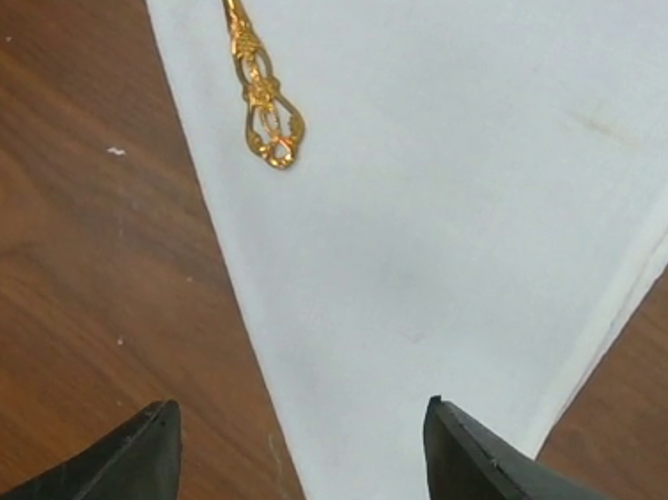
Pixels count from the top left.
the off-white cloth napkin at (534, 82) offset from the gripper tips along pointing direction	17.3 cm
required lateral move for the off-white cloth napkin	right
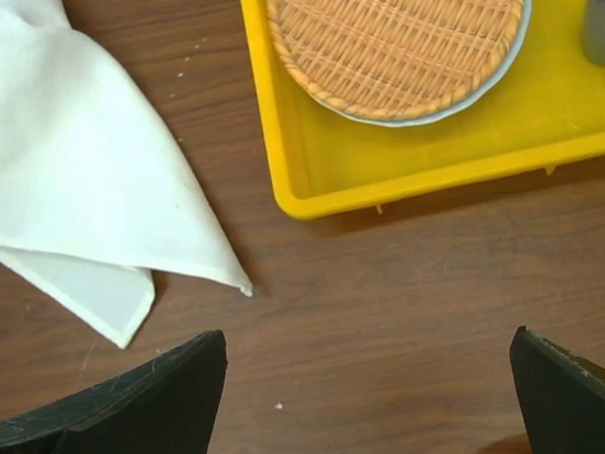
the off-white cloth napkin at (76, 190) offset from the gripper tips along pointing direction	22.0 cm
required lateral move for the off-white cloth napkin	left
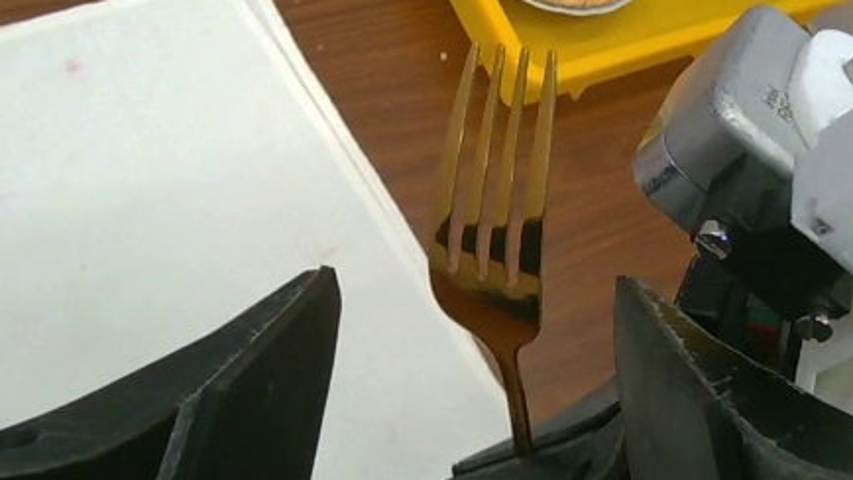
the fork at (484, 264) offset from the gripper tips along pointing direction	1.1 cm
